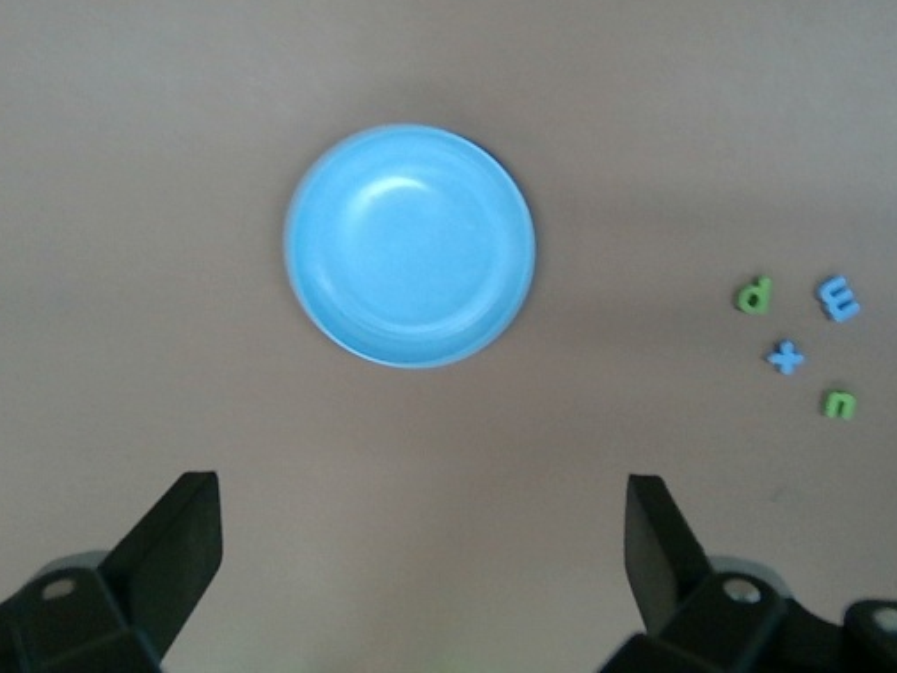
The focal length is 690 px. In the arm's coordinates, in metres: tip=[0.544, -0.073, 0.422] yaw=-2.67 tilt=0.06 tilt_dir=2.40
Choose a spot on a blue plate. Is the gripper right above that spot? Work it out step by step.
Blue plate: at (409, 245)
Going straight down, the gripper lands at: (443, 257)
Offset right in the picture ≈ -0.028 m
Offset up in the picture ≈ 0.011 m
Picture right, in the arm's axes = (cos(yaw), sin(yaw)) = (cos(-2.67), sin(-2.67)) = (-0.891, -0.454)
Picture up, in the arm's axes = (-sin(yaw), cos(yaw)) = (0.454, -0.891)
Move = offset right * picture right + offset up * picture up = -0.028 * (-0.891, -0.454) + 0.011 * (0.454, -0.891) = (0.030, 0.003) m
New position = tip + move = (0.544, -0.073) + (0.030, 0.003) = (0.574, -0.070) m
Distance to move = sqrt(0.030^2 + 0.003^2) = 0.030 m
Lined up (within 0.02 m)? 0.030 >= 0.02, so no
